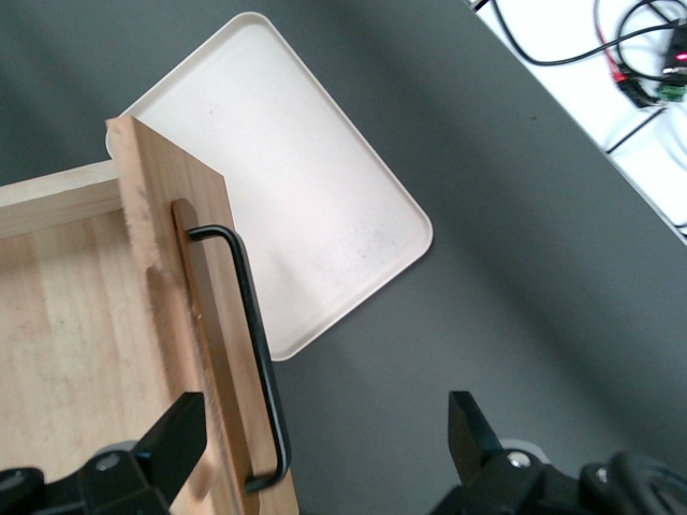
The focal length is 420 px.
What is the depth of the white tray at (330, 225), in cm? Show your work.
True size ~ 37.9 cm
Edges: (177, 67), (360, 301)
Size in pixels = sqrt((360 - 177)**2 + (301 - 67)**2) = 297 px
Distance from the camera = focal length * true size / size in pixels = 420 * 37.9 / 297 = 53.6 cm
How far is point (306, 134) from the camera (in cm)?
51.7
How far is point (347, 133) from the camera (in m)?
0.513
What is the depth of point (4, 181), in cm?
54.9
